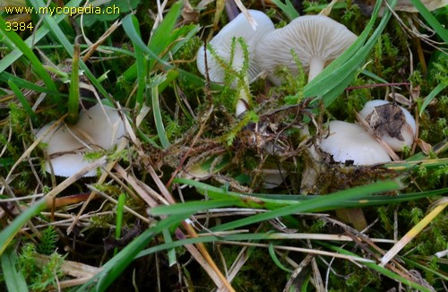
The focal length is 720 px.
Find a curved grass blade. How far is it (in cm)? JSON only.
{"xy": [300, 197], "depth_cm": 24.3}
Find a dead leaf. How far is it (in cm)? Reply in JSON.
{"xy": [387, 121], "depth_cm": 26.7}
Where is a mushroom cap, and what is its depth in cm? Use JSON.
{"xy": [303, 44], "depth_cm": 29.0}
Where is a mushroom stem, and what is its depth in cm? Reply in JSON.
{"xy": [244, 97], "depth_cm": 27.8}
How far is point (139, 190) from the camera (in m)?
0.248
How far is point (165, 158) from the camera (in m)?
0.255
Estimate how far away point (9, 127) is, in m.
0.273
